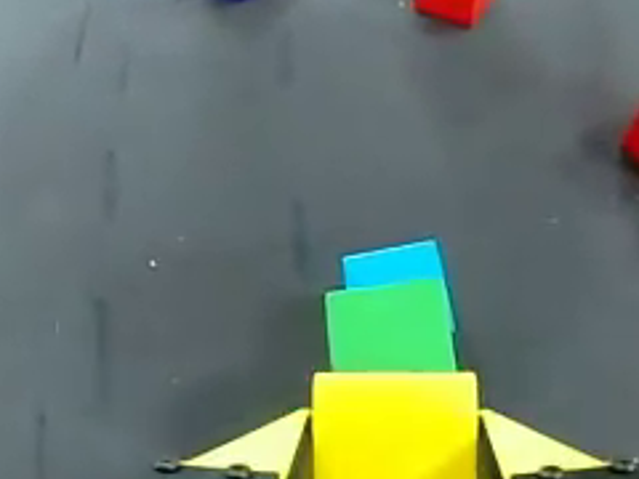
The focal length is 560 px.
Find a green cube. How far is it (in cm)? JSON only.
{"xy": [382, 328], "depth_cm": 13.6}
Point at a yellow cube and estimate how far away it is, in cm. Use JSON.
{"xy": [395, 432], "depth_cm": 9.4}
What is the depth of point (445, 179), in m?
0.22
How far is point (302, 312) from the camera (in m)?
0.20
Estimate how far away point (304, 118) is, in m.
0.23
